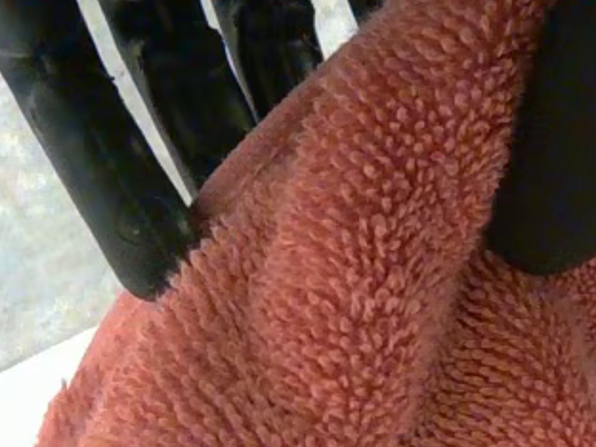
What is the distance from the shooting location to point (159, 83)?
141 mm

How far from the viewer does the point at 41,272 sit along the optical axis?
0.693 m

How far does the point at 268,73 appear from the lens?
0.150 meters

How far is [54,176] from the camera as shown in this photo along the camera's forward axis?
2.260ft

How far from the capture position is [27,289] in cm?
69.0

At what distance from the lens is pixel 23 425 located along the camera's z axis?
0.584 meters

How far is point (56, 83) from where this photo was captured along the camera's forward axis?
5.06 inches

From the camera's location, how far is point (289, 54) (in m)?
0.151
